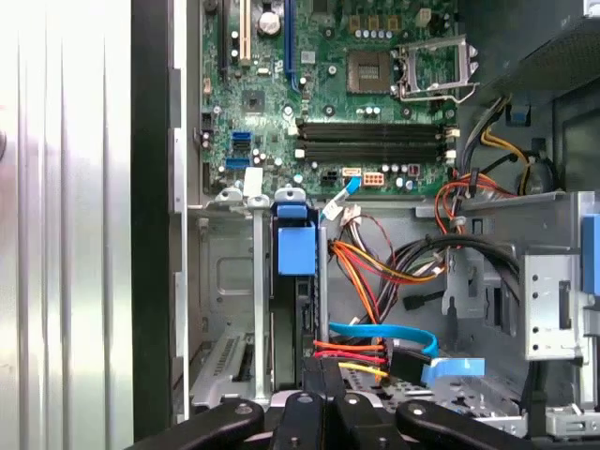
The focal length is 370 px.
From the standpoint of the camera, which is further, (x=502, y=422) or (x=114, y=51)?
(x=114, y=51)

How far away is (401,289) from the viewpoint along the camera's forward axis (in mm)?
371

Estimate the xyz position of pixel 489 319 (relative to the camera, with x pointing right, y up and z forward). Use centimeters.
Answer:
(18.8, -8.9, 36.6)

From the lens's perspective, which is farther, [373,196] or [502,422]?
[373,196]

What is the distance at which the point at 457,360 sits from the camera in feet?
0.55

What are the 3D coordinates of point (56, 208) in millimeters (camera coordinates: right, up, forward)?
(-235, 21, 354)

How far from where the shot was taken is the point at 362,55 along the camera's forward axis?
35.2 centimetres

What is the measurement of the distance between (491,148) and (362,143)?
0.445 ft

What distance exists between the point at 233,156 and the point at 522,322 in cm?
26.2

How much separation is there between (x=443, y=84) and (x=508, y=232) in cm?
15.2

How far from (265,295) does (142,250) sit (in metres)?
0.07

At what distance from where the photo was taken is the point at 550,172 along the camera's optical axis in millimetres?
372

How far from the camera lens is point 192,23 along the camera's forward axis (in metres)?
0.33

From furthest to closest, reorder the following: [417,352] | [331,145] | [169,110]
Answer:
[331,145] → [169,110] → [417,352]

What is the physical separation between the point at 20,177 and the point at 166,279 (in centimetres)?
26.7

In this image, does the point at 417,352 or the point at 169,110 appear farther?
the point at 169,110

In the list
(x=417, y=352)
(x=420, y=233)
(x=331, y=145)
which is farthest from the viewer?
(x=420, y=233)

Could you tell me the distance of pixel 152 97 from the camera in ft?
0.62

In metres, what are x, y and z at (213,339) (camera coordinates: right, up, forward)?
(-0.083, -0.105, 0.353)

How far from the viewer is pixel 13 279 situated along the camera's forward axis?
1.148ft

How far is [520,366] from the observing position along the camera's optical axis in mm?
268

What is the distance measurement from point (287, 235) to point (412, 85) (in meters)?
0.23

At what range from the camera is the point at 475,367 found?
0.17m
